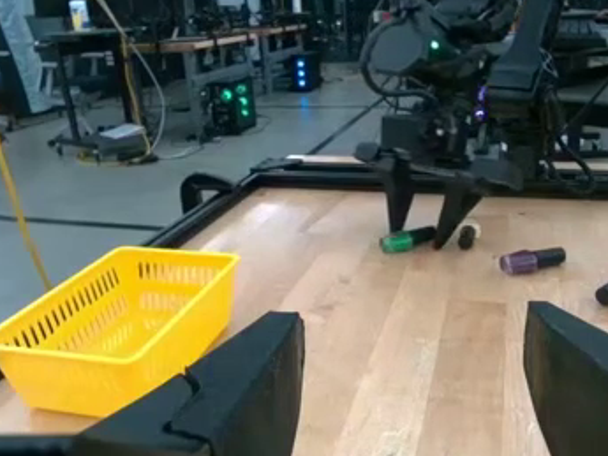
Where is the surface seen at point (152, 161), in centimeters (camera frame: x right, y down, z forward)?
(-111.5, -50.1, 437.1)

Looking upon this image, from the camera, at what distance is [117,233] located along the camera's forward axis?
3.045m

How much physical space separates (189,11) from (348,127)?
1753 mm

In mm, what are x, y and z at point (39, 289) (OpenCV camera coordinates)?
(-1108, 259, 2522)

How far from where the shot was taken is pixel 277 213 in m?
0.715

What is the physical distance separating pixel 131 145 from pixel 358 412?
434.8 centimetres

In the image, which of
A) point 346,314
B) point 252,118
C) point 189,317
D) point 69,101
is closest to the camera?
point 189,317

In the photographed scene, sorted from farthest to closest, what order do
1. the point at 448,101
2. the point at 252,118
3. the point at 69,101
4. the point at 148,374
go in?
the point at 252,118, the point at 69,101, the point at 448,101, the point at 148,374

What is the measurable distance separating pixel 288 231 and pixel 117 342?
0.809 ft

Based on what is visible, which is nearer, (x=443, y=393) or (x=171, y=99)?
(x=443, y=393)

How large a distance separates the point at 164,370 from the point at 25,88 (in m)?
5.674

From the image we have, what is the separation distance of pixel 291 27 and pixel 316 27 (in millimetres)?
364

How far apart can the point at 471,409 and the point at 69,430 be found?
253mm

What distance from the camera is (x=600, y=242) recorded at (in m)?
0.560

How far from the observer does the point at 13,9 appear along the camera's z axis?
5.031m

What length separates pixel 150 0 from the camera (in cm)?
467.3

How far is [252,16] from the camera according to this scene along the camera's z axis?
5.320 metres

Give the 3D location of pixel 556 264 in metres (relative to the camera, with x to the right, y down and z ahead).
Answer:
(0.238, 0.035, 0.518)

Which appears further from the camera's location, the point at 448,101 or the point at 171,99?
the point at 171,99

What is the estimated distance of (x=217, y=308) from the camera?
17.39 inches

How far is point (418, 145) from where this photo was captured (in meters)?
0.534

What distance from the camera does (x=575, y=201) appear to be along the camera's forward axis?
67.4 cm

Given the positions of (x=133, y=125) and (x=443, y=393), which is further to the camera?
(x=133, y=125)
